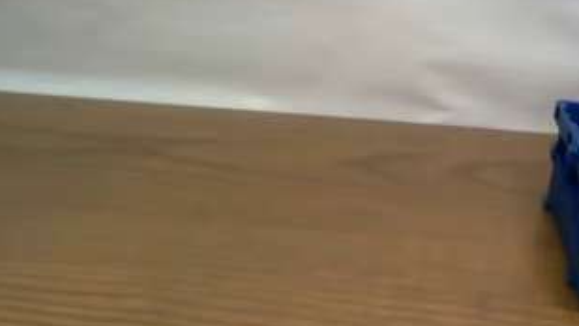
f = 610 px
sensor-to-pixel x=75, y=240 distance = 443 millimeters
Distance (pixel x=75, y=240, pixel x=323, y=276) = 173 millimeters
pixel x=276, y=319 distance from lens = 361 millimeters
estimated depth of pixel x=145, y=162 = 546 millimeters
